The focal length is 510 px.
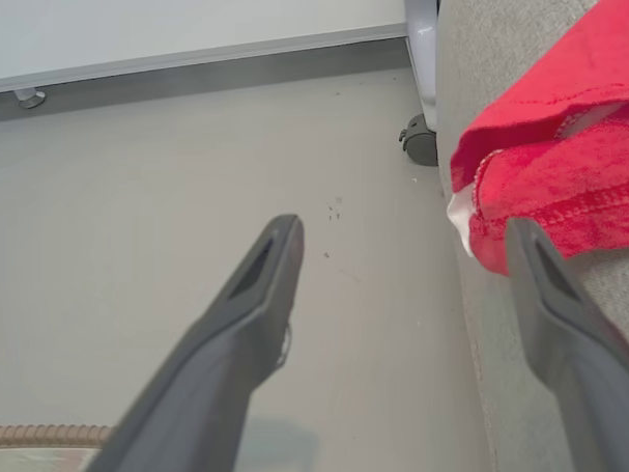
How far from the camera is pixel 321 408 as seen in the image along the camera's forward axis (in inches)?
18.05

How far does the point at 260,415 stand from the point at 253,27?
49.5 cm

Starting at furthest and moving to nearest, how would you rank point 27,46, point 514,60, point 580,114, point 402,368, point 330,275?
point 27,46 → point 330,275 → point 402,368 → point 514,60 → point 580,114

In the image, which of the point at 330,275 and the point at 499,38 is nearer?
the point at 499,38

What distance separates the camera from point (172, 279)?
1.920 feet

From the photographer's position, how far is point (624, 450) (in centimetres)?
5.8

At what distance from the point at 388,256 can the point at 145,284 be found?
27.0 centimetres

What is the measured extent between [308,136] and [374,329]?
0.312 meters

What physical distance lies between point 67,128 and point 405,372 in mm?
641

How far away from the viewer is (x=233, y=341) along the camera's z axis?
0.081 m

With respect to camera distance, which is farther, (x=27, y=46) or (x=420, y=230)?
(x=27, y=46)

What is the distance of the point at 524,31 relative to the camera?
21.4cm

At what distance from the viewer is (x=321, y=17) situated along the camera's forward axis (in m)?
0.673

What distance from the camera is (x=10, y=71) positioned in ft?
2.474

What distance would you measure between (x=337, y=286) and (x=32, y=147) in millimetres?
535

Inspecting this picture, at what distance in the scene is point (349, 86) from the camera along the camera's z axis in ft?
2.465

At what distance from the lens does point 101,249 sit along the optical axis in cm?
63.6

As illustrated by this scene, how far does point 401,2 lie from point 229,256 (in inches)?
15.66

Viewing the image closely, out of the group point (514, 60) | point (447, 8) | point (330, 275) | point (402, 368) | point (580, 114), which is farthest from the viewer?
point (330, 275)

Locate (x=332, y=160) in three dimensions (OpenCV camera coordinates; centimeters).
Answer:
(2.5, -9.9, 65.8)

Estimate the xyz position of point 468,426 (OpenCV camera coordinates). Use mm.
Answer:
(132, 163, 419)

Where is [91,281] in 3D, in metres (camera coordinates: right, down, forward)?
(-0.247, 0.051, 0.607)

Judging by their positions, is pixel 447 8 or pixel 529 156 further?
pixel 447 8
